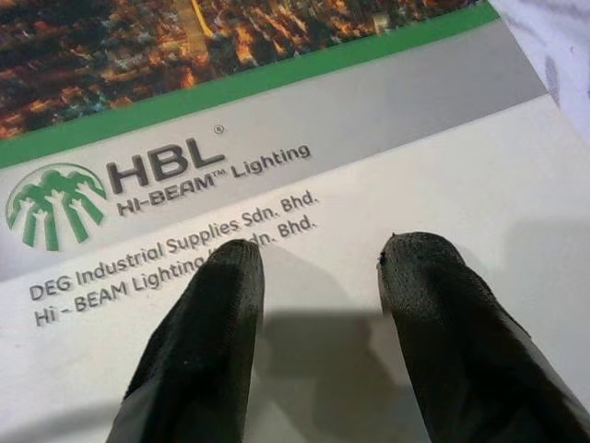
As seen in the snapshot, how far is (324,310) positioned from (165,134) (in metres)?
0.075

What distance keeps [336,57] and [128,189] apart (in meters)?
0.085

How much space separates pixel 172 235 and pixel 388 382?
0.075 meters

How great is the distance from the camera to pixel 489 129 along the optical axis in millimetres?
129

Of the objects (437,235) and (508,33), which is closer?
(437,235)

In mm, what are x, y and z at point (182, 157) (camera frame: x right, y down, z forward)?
(-37, -20, 119)

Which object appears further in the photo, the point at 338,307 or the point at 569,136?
the point at 569,136

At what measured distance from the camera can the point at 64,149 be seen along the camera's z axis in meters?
0.120

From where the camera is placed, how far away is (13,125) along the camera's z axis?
120 mm

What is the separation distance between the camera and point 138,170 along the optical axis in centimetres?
11.6

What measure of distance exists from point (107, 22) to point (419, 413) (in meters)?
0.159

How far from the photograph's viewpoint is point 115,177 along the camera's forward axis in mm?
116

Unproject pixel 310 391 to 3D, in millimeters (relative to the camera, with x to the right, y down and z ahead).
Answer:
(3, 45, 99)

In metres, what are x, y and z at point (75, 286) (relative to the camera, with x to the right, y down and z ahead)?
(-0.063, 0.018, 0.105)

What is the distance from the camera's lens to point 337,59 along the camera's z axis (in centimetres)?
13.5

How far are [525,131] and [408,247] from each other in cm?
6.9

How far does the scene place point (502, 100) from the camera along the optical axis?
0.436 feet

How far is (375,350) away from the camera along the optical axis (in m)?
0.102

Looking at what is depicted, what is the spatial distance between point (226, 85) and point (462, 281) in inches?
3.92

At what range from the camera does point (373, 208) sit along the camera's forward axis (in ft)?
0.394

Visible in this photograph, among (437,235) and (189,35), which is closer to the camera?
(437,235)
